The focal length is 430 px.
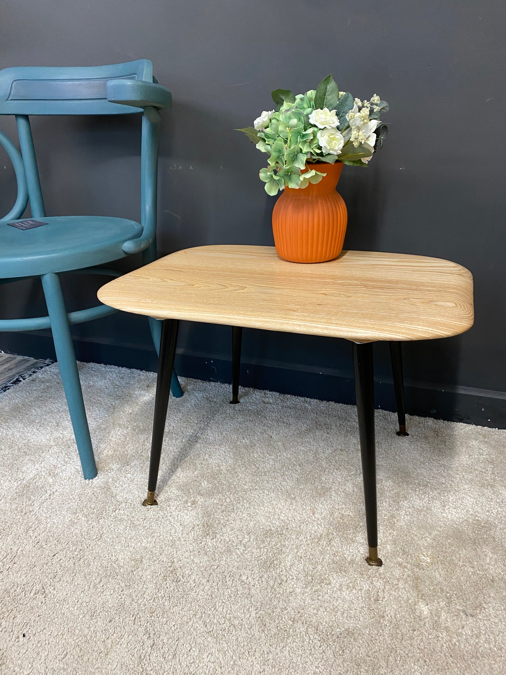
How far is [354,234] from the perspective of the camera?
1135 mm

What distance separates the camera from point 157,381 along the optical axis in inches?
32.4

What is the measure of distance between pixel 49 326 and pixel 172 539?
1.67 ft

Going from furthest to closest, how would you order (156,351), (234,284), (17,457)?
1. (156,351)
2. (17,457)
3. (234,284)

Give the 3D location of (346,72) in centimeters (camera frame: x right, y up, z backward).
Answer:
(22, 62, -101)

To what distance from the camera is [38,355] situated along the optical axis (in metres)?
1.58

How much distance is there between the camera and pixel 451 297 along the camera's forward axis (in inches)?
27.5

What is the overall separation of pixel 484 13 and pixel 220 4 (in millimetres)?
594

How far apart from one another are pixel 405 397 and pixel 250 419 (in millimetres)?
432

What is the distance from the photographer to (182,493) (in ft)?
3.09

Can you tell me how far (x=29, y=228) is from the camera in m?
1.04

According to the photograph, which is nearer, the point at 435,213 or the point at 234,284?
the point at 234,284

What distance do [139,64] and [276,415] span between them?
0.94 meters

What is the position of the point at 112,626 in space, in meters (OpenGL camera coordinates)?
(-0.22, -0.45, -0.68)

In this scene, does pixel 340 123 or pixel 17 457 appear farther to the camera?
pixel 17 457

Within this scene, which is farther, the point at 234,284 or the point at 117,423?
the point at 117,423

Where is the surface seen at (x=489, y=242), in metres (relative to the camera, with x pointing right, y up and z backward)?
(0.57, 0.23, -1.04)

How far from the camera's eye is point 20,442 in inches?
43.8

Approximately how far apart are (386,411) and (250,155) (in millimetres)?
800

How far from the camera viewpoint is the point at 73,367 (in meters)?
0.95

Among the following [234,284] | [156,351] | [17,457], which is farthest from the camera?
[156,351]

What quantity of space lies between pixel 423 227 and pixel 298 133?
1.53ft

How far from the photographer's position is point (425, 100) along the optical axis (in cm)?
98
